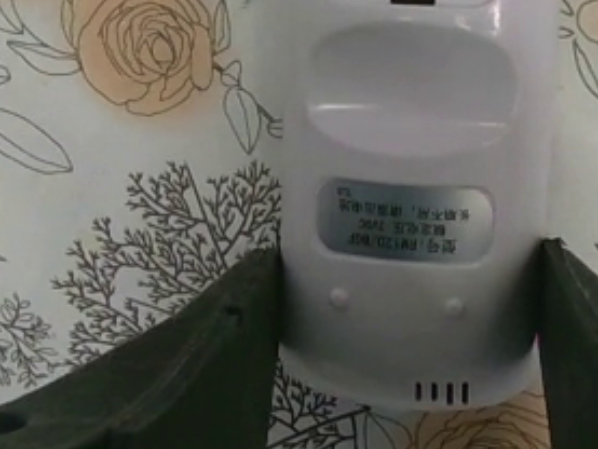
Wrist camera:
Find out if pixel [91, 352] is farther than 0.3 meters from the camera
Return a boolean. False
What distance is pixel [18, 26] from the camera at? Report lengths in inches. 6.3 inches.
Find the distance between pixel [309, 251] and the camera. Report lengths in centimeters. 13.7 centimeters.
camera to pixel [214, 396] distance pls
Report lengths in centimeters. 10.1 centimeters.
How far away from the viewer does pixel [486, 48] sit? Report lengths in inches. 4.9 inches.
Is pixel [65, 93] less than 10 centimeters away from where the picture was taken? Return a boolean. False
